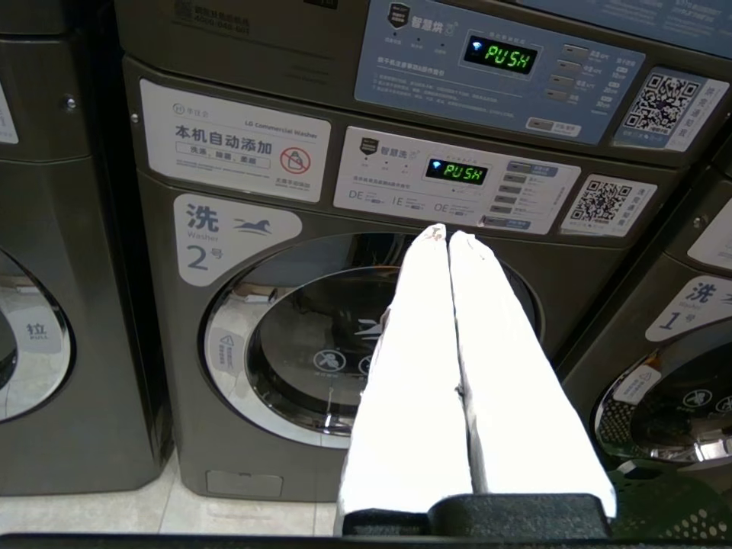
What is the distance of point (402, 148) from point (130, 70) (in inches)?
10.99

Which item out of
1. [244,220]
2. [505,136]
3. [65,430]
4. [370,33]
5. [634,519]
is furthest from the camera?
[634,519]

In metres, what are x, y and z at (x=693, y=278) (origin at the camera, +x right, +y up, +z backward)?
(0.476, -0.006, -0.691)

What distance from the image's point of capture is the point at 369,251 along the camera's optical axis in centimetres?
66.0

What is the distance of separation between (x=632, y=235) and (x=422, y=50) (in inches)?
15.72

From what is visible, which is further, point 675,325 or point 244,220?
point 675,325

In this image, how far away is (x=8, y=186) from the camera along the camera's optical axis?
585 mm

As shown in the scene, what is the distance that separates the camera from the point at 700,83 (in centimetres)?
50.6

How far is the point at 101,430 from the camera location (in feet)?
3.15

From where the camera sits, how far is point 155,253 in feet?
2.19

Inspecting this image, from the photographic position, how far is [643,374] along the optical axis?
0.85 metres

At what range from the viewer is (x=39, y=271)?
0.68 m

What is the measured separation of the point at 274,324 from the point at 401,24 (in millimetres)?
466

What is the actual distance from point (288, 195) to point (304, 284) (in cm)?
15.7

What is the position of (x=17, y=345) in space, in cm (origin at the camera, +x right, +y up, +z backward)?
(-51.3, -10.5, -77.2)

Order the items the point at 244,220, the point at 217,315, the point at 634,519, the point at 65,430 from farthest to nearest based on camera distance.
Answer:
the point at 634,519 → the point at 65,430 → the point at 217,315 → the point at 244,220

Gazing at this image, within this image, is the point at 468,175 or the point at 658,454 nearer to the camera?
the point at 468,175

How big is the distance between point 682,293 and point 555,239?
0.788ft

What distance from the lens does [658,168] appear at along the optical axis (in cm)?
58.4

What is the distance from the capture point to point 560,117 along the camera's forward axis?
1.708 ft

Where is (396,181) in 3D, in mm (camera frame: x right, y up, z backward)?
(35, 106, -572)

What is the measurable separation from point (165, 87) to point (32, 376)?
57.3 centimetres

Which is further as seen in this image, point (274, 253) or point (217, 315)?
point (217, 315)
